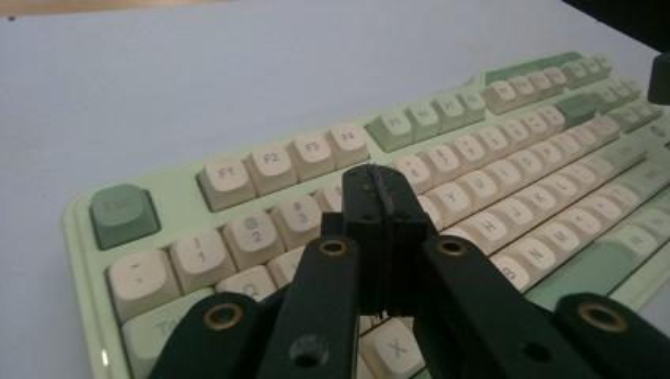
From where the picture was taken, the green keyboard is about 184 mm away.
